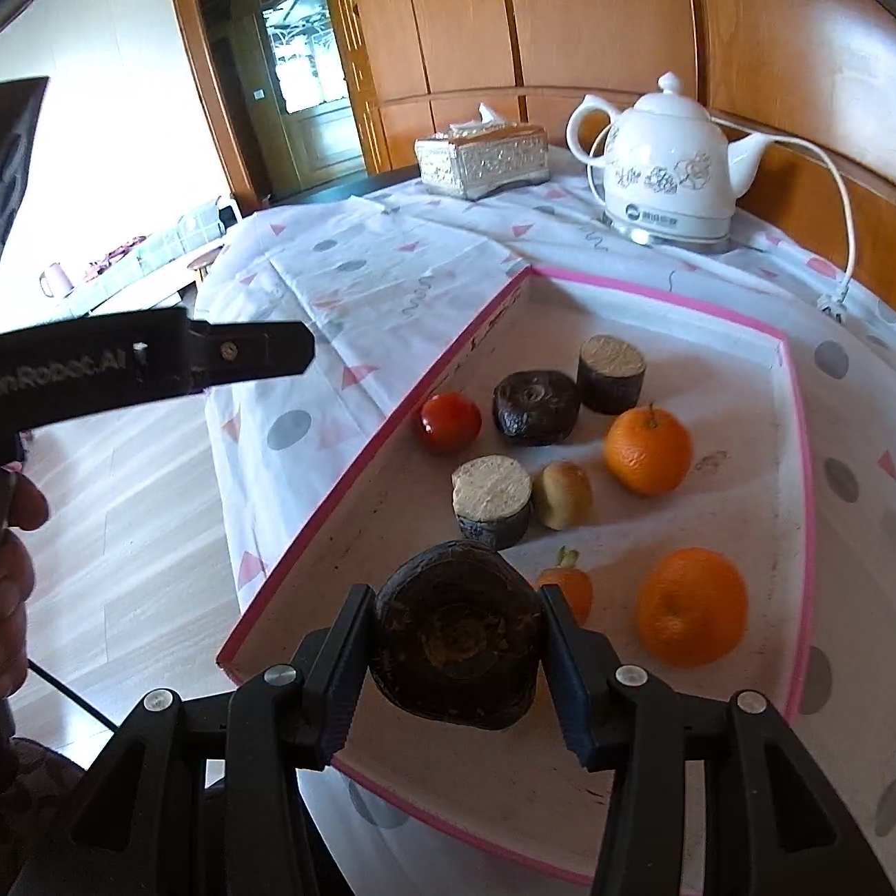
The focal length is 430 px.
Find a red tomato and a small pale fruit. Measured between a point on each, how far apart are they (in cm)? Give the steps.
Red tomato: at (451, 422), depth ≈ 18.8 cm
Small pale fruit: at (562, 494), depth ≈ 15.7 cm
Difference across the image ≈ 5.3 cm
Depth difference = 18.8 − 15.7 = 3.1 cm
Straight-line distance = √(difference across the image² + depth difference²) = √(5.3² + 3.1²) = 6.1 cm
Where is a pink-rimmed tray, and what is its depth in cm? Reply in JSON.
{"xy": [801, 482], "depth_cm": 14.1}
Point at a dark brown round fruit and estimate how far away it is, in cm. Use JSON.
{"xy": [456, 637], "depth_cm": 9.6}
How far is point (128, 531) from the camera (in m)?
0.90
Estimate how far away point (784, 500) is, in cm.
15.7
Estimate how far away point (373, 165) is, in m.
2.00
